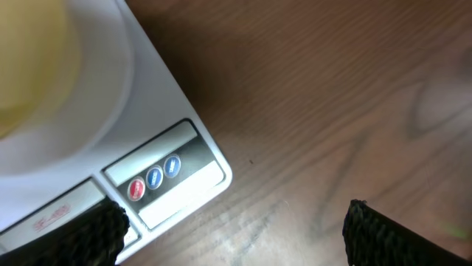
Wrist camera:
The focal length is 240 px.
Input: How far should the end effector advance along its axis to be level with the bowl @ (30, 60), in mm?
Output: That'd be 61 mm.
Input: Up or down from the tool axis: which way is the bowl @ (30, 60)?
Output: Shift up.
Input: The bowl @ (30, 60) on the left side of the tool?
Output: Yes
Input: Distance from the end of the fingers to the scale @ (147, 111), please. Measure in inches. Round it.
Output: Close to 4 in.
